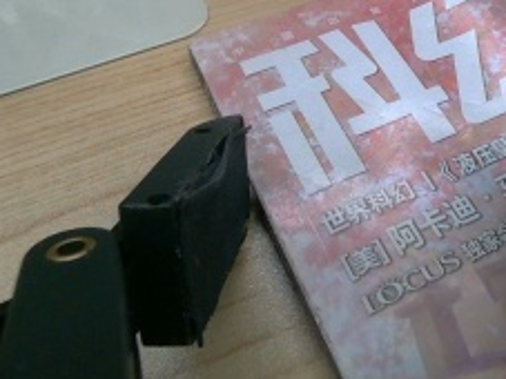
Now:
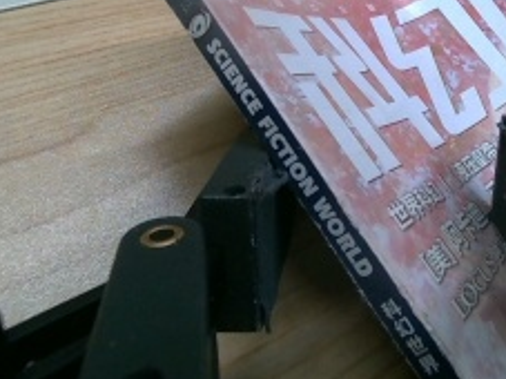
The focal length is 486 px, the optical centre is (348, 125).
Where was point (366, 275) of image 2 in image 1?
moved
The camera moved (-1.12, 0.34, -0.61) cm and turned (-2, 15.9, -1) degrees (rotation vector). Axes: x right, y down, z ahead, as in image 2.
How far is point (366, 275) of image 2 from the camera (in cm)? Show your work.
Match in image 1: it moved, so can't triangulate
Estimated depth ≈ 7.2 cm
